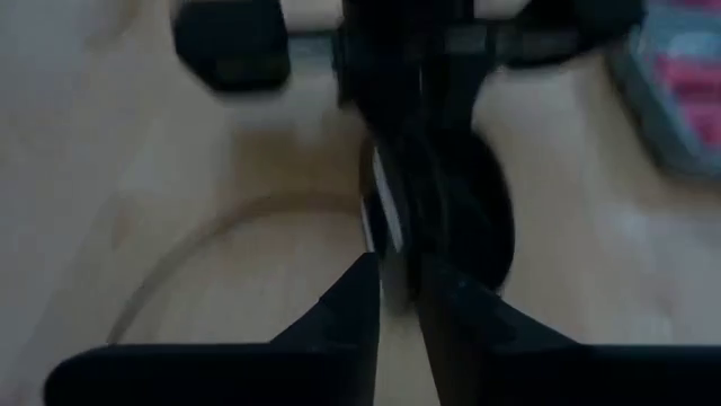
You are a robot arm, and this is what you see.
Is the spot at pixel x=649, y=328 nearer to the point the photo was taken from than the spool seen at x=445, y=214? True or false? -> False
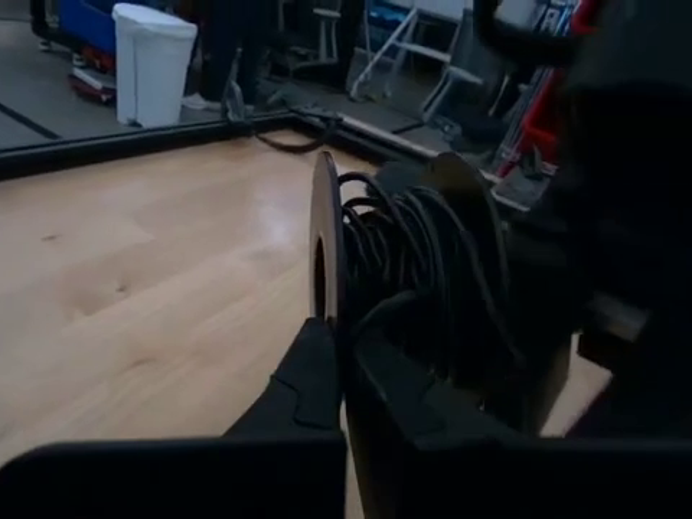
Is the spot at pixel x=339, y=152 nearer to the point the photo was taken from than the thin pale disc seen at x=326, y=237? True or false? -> False
